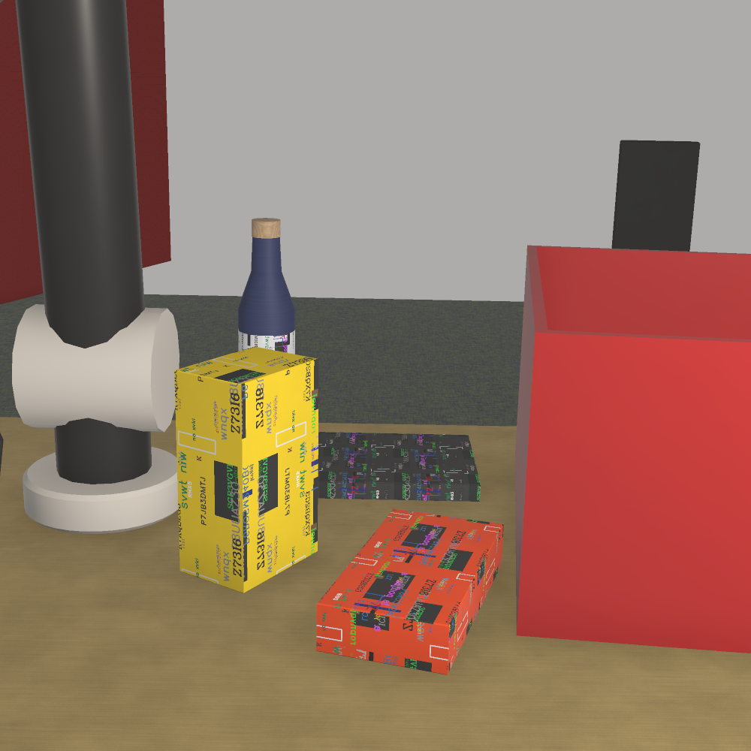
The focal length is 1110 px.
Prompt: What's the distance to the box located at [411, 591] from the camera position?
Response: 76.5 centimeters from the camera.

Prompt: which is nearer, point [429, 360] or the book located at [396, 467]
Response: Closer: the book located at [396, 467]

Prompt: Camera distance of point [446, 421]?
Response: Roughly 366.0 centimeters from the viewpoint.

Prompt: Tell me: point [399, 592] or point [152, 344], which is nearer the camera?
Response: Point [399, 592], by the look of it.

